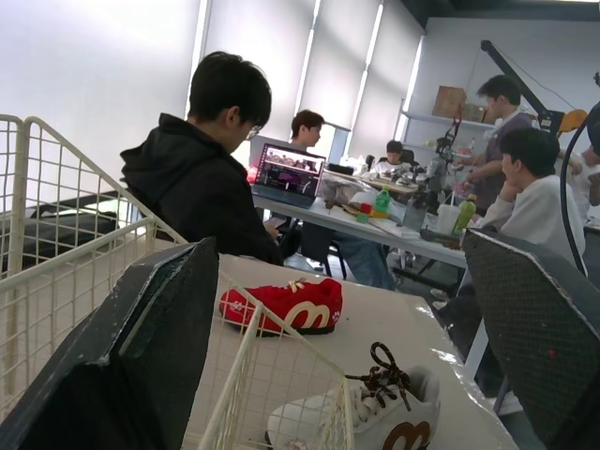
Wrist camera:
<question>i need the depth for the surface at (x=357, y=415)
Roughly is fine. Use a full sentence.</question>
<answer>The surface at (x=357, y=415) appears at a camera distance of 29 centimeters.</answer>
<question>Which is the far one, the surface at (x=172, y=162) or the surface at (x=307, y=170)? Use a full sentence.</question>
<answer>From the camera's viewpoint, the farther of the surface at (x=172, y=162) and the surface at (x=307, y=170) is the surface at (x=307, y=170).</answer>
<question>the surface at (x=251, y=107) or the surface at (x=387, y=435) nearer to camera
Use a full sentence.</question>
<answer>Of the surface at (x=387, y=435) and the surface at (x=251, y=107), the one nearer the lens is the surface at (x=387, y=435).</answer>
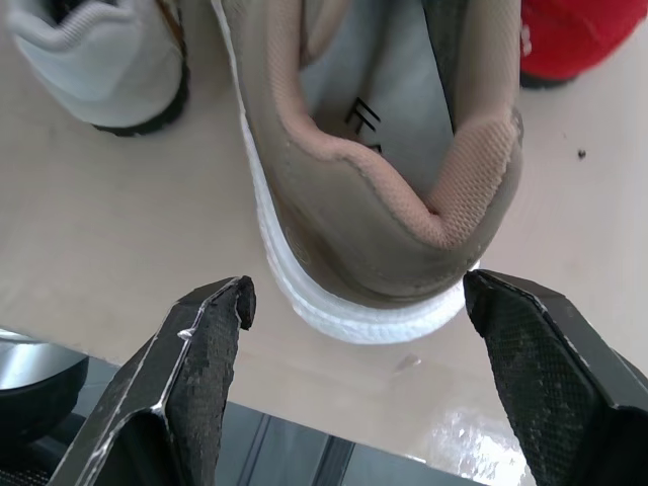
<question>i need the depth for the surface at (x=410, y=376)
Roughly is fine. Use a full sentence.</question>
<answer>The surface at (x=410, y=376) appears at a camera distance of 19 centimeters.</answer>
<question>Which is the far one, the surface at (x=318, y=344) or the surface at (x=91, y=25)? Use a full sentence.</question>
<answer>From the camera's viewpoint, the farther of the surface at (x=318, y=344) and the surface at (x=91, y=25) is the surface at (x=318, y=344).</answer>
<question>the surface at (x=375, y=400) or the surface at (x=205, y=311) nearer to camera
Use a full sentence.</question>
<answer>Of the surface at (x=205, y=311) and the surface at (x=375, y=400), the one nearer the lens is the surface at (x=205, y=311).</answer>
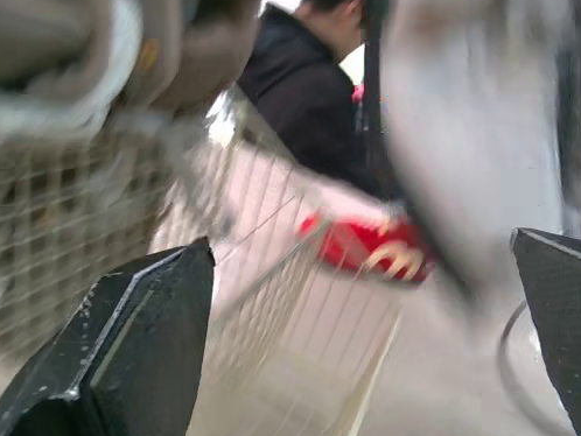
<question>i need the depth for the surface at (x=561, y=299)
Roughly is fine. Use a full sentence.</question>
<answer>The surface at (x=561, y=299) appears at a camera distance of 8 centimeters.</answer>
<question>Which is the far one, the surface at (x=191, y=266) or the surface at (x=309, y=406)? Use a full sentence.</question>
<answer>From the camera's viewpoint, the farther of the surface at (x=191, y=266) and the surface at (x=309, y=406) is the surface at (x=309, y=406).</answer>
<question>the surface at (x=159, y=274) or the surface at (x=259, y=419) nearer to camera
Use a full sentence.</question>
<answer>Of the surface at (x=259, y=419) and the surface at (x=159, y=274), the one nearer the lens is the surface at (x=159, y=274).</answer>
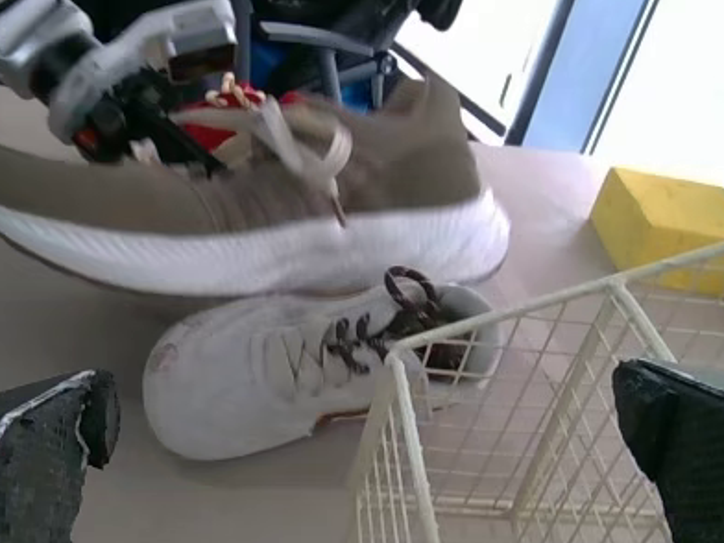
<question>i need the depth for the surface at (x=12, y=50)
Roughly is fine. Use a full sentence.</question>
<answer>The surface at (x=12, y=50) appears at a camera distance of 39 centimeters.</answer>
<question>Which is the far one, the surface at (x=560, y=270) or the surface at (x=320, y=211)? Use a full sentence.</question>
<answer>From the camera's viewpoint, the farther of the surface at (x=560, y=270) and the surface at (x=320, y=211) is the surface at (x=560, y=270).</answer>
<question>the surface at (x=634, y=63) or the surface at (x=279, y=117) nearer to camera
Use a full sentence.</question>
<answer>Of the surface at (x=279, y=117) and the surface at (x=634, y=63), the one nearer the lens is the surface at (x=279, y=117).</answer>
